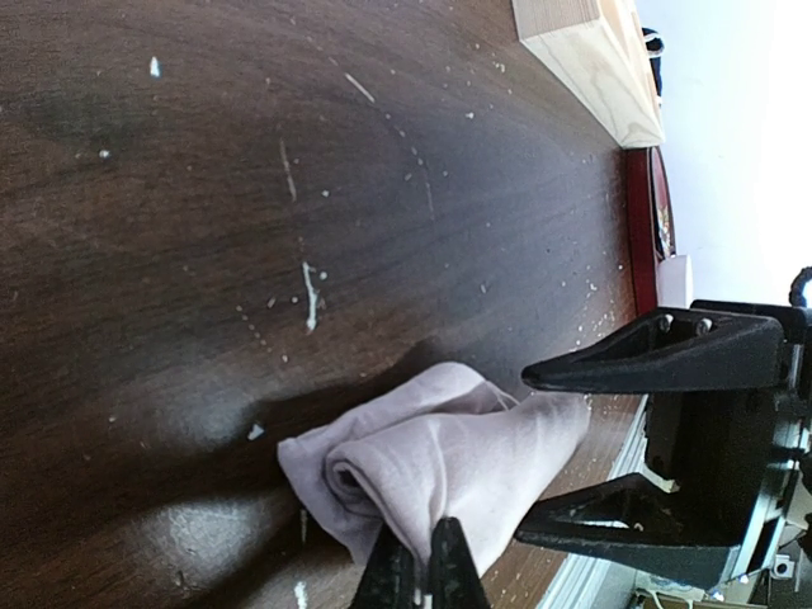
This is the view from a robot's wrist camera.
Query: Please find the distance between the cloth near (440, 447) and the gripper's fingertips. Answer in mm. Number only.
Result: 23
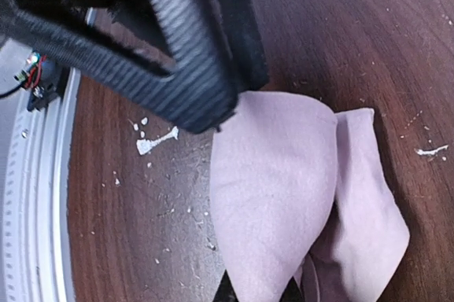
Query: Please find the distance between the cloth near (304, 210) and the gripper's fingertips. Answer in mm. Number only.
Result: 33
